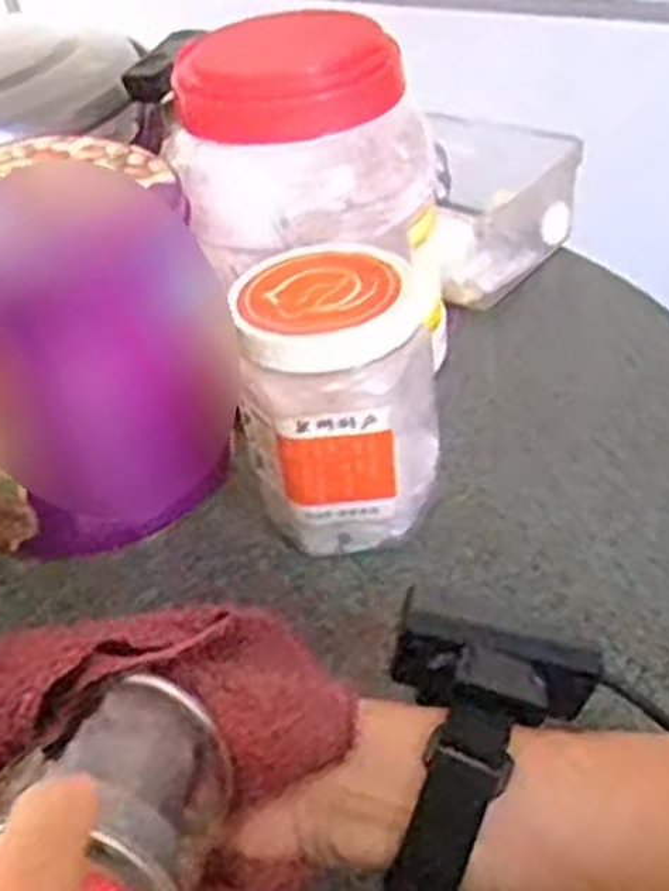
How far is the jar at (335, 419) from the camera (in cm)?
53.0
